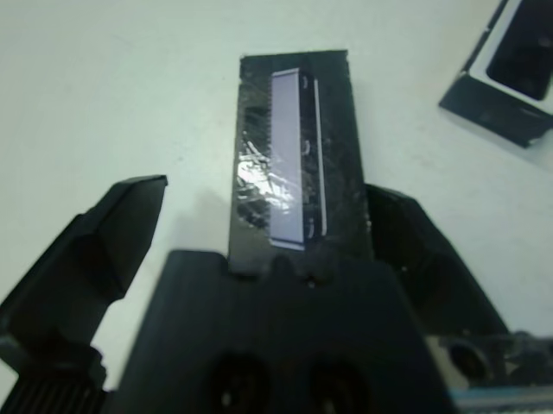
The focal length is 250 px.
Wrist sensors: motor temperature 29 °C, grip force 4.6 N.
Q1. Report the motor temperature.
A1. 29 °C

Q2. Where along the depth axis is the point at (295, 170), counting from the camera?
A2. About 9.9 cm.

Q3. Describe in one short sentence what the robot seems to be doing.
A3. The gripper seems to be reaching down to grasp a dark rectangular object.

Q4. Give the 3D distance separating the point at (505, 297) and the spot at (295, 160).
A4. About 11.0 cm.

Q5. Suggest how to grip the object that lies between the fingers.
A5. Grip it gently by its long sides

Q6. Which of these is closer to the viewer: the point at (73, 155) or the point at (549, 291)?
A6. The point at (549, 291).

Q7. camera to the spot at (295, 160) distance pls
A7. About 10.1 cm.

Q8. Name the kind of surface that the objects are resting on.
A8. A plain white surface

